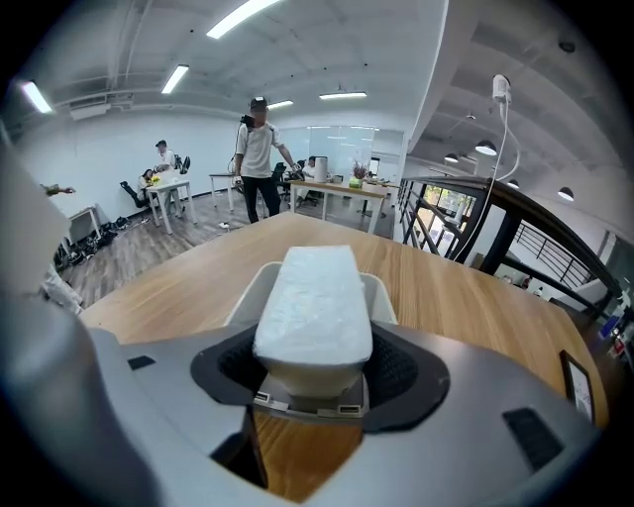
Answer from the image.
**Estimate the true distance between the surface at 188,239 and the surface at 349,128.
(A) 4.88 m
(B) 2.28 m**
A

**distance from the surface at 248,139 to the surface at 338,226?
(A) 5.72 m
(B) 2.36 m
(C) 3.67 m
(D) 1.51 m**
D

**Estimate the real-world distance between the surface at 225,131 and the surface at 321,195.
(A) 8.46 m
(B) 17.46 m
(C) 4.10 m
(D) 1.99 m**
C

